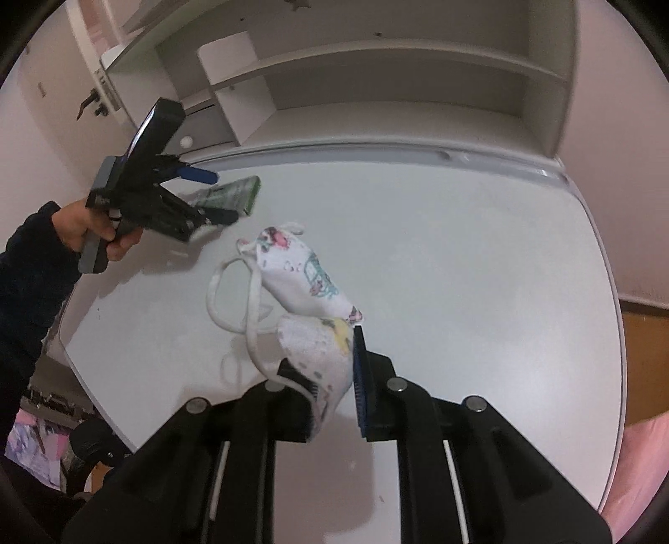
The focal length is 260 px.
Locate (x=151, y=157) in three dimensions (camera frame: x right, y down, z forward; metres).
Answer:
(-0.151, -0.097, 0.154)

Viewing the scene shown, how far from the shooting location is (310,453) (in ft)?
0.426

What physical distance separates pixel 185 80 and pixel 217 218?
0.478 meters

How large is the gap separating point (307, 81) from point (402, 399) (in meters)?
0.501

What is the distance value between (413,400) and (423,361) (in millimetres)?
88

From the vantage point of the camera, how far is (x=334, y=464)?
0.124 m

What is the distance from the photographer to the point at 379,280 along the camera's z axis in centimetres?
18.7

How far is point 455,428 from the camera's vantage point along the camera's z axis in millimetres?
63

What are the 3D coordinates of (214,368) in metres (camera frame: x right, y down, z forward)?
(-0.094, 0.072, 0.173)

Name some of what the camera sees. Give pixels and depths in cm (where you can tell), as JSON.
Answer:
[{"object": "white worktop", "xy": [459, 260], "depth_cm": 18.2}, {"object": "printed face mask", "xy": [310, 293]}]

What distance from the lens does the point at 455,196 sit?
0.218 m

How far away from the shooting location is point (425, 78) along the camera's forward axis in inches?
12.33

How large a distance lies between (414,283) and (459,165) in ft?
0.535

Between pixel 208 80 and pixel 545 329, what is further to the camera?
pixel 208 80

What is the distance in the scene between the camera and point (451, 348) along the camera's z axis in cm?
14.9

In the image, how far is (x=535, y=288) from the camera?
0.154 m

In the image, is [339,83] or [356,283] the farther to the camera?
[339,83]

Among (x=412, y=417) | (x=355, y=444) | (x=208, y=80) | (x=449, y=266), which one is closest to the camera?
(x=412, y=417)
